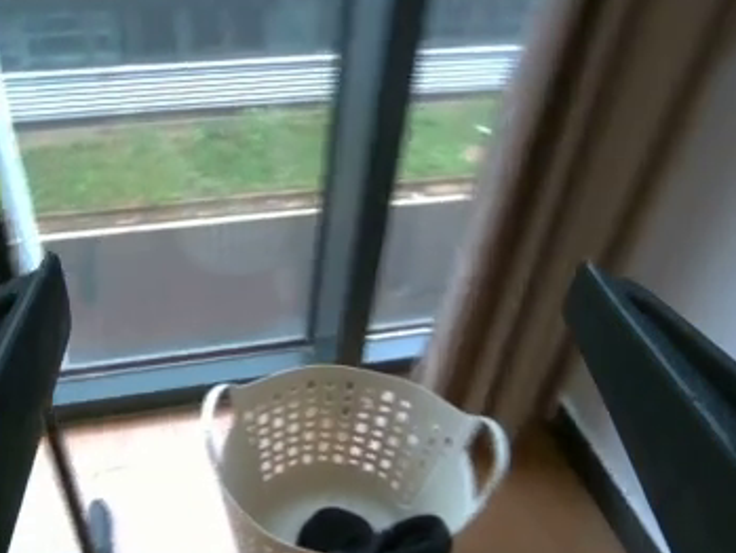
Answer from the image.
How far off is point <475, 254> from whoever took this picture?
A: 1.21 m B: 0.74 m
A
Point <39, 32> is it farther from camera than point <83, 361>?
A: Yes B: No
B
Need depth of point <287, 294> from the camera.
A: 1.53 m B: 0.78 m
A
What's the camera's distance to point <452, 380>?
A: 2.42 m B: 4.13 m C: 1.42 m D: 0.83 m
C
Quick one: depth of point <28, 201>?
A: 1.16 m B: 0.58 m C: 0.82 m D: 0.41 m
A
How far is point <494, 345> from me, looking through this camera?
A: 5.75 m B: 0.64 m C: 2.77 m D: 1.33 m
D
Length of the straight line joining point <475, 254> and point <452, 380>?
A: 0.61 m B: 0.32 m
B
